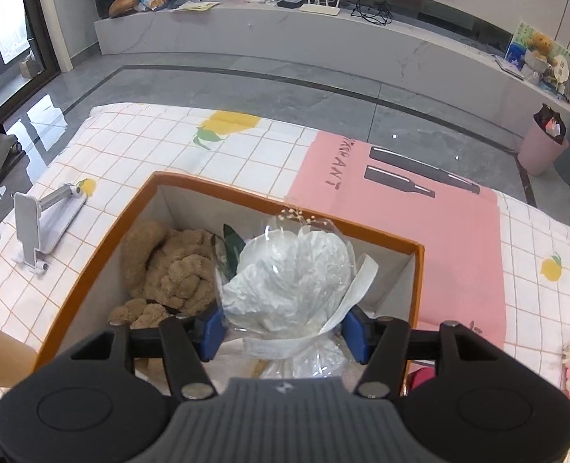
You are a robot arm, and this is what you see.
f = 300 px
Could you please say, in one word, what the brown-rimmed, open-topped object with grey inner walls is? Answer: Box
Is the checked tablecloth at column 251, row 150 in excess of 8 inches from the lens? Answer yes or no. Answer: yes
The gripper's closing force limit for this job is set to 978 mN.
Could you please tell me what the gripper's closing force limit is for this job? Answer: The gripper's closing force limit is 978 mN.
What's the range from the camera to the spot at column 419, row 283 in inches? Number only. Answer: 7
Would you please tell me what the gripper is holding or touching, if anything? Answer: The gripper is holding a crumpled white and clear plastic bundle.
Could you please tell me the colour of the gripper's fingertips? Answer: The gripper's fingertips are blue.
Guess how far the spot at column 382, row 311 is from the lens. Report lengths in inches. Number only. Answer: 9
